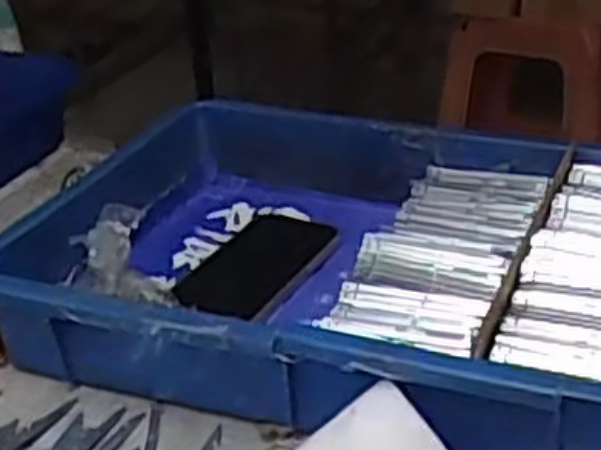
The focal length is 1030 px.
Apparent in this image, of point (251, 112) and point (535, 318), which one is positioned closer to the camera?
point (535, 318)

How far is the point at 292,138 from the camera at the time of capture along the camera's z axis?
768 mm

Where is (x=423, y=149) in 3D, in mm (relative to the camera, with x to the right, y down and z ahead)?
(88, -54, 729)

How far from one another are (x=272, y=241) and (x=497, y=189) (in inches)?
6.51

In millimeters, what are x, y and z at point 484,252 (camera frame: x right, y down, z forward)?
(112, 17, 620)

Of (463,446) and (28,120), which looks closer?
(463,446)

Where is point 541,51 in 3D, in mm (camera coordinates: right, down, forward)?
(392, -283, 1643)

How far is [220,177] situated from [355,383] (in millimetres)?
339

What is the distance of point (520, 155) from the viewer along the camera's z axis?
2.296 ft

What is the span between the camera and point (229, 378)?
0.570 meters

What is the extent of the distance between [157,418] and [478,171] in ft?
0.915

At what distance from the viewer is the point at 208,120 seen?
78.7cm

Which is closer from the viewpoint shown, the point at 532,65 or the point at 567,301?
the point at 567,301

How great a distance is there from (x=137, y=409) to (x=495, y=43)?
1.167 meters

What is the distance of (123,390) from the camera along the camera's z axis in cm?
61.6

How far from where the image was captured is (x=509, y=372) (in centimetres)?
48.8

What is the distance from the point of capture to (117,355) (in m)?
0.592

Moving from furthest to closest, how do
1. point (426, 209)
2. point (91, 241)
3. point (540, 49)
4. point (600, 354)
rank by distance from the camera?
point (540, 49), point (426, 209), point (91, 241), point (600, 354)

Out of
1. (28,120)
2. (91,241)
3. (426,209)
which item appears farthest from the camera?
(28,120)

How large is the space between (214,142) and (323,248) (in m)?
0.135

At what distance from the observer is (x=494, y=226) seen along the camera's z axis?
2.164 feet

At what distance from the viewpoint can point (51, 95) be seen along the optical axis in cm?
88.6

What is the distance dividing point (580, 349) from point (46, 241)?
0.324 metres
